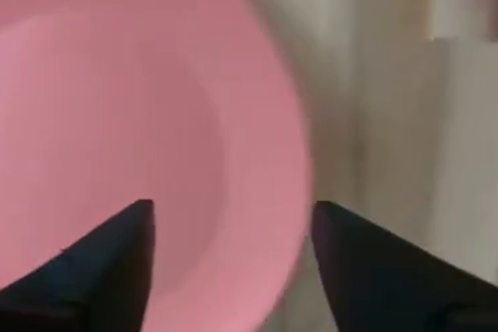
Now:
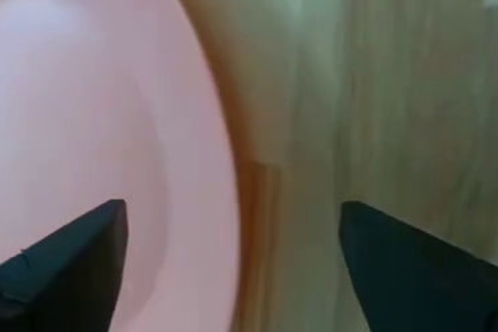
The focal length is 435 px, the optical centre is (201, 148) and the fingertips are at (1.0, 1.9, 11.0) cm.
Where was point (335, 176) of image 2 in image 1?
[352, 147]
